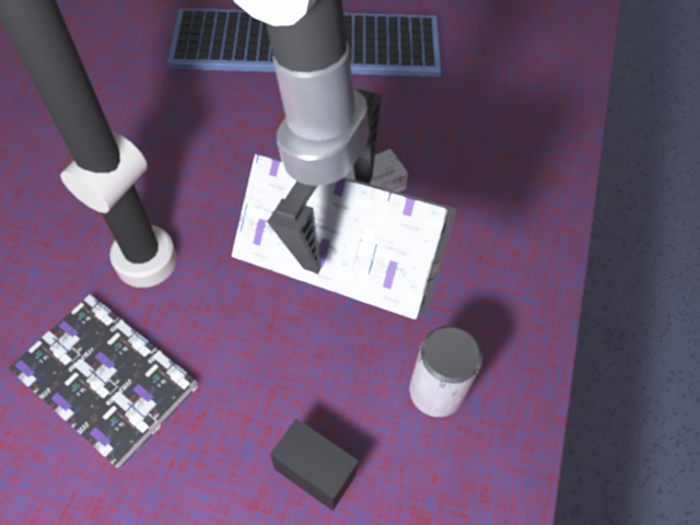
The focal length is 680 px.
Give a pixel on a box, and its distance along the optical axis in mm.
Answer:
(353,238), 552 mm

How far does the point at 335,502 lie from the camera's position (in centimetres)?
72.4

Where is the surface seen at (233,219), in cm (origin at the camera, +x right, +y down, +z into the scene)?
(-16.2, -6.0, 94.3)

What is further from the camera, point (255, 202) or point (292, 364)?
point (292, 364)

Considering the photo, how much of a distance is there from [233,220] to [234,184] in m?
0.06

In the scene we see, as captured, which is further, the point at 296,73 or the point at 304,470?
the point at 304,470

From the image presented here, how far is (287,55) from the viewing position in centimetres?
40.1

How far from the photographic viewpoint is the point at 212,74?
3.545ft

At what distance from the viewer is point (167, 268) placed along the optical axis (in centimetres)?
87.8

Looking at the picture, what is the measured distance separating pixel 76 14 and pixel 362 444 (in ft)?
2.84

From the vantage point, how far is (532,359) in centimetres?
84.8

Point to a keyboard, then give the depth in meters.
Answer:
[253,51], 1.087 meters

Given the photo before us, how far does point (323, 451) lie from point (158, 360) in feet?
0.79

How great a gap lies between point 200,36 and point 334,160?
2.464 feet

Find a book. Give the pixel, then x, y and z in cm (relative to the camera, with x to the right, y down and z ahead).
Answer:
(104, 380), at (-29.0, 13.9, 80.1)

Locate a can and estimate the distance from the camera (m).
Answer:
(444, 370), 0.708 m

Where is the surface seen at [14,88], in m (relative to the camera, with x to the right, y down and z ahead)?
(-0.522, -0.272, 1.056)

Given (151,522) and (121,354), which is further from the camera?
(121,354)

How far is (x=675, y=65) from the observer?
2.07m

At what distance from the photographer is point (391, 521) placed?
74.7 cm

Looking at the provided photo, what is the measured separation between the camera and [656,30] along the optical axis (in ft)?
7.04
